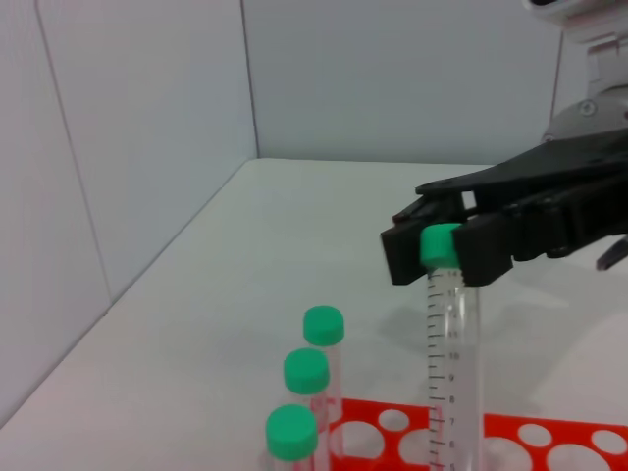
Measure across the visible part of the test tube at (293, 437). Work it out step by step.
True size: about 2.0 cm
Edge pixels: (266, 437), (317, 437)
Size in pixels = 317 - 266 = 51 px
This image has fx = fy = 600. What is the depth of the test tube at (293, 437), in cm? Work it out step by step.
Distance = focal length * true size / size in pixels = 600 * 2.0 / 51 = 23.5 cm
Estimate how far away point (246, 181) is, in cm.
74.2
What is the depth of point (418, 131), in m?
0.756
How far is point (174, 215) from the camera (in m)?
0.607
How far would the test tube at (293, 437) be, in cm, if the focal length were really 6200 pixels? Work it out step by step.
Distance = focal length * true size / size in pixels = 6200 * 2.0 / 51 = 243.1 cm
